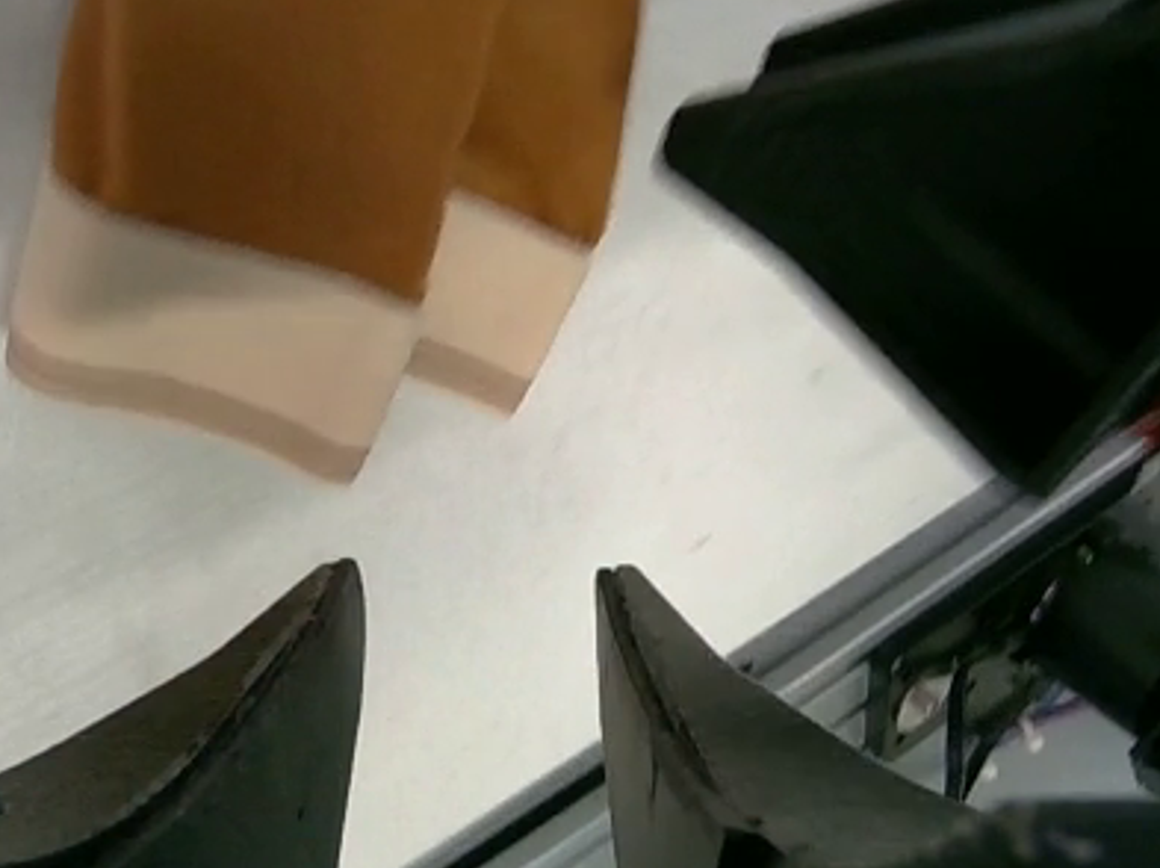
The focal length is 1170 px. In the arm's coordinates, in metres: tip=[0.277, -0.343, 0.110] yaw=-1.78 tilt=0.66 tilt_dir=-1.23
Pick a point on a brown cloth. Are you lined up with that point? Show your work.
Brown cloth: pixel (340, 104)
Where the gripper would land, going straight down: (281, 374)
Gap right in the picture ≈ 0.016 m
Gap up in the picture ≈ 0.043 m
Picture right, in the arm's axes = (cos(yaw), sin(yaw)) = (cos(-1.78), sin(-1.78)) = (-0.208, -0.978)
Picture up, in the arm's axes = (-sin(yaw), cos(yaw)) = (0.978, -0.208)
Move = gap right × picture right + gap up × picture up = 0.016 × (-0.208, -0.978) + 0.043 × (0.978, -0.208) = (0.039, -0.025) m
Target = tip + move = (0.277, -0.343) + (0.039, -0.025) = (0.316, -0.368) m
Length of the move = √(0.039² + (-0.025)²) = 0.046 m
Lined up (within 0.02 m)? 0.046 ≥ 0.02, so no
